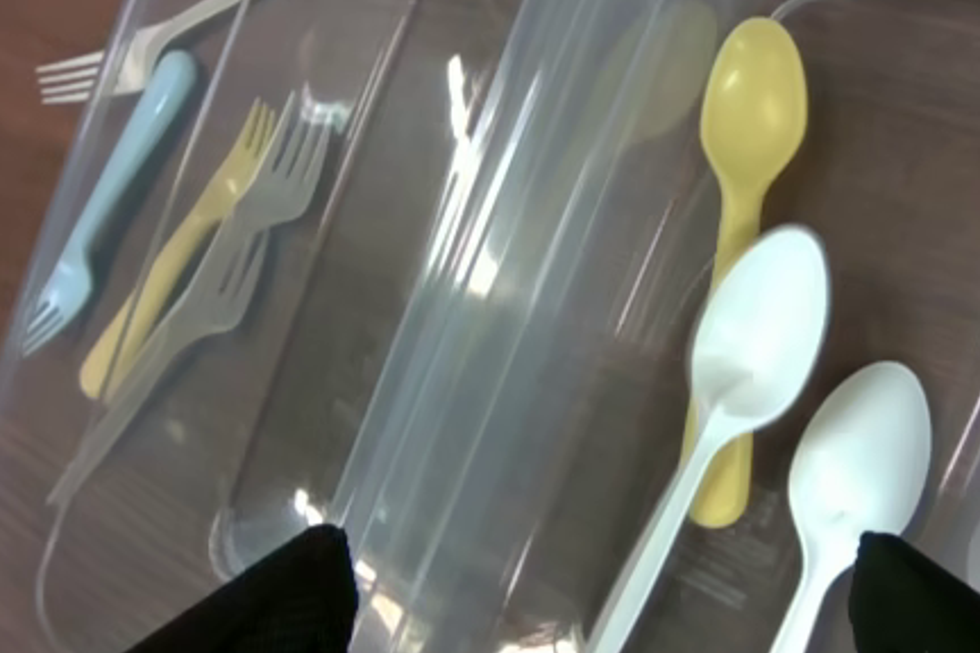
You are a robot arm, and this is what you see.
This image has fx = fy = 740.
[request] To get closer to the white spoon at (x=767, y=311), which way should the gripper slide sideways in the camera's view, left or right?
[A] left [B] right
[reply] B
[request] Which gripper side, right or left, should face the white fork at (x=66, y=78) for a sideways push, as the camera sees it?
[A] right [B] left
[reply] B
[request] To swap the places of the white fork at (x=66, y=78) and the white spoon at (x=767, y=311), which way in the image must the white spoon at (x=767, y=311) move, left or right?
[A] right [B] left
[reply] B
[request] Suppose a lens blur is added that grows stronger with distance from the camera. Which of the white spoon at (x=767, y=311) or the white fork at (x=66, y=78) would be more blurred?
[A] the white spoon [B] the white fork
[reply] B
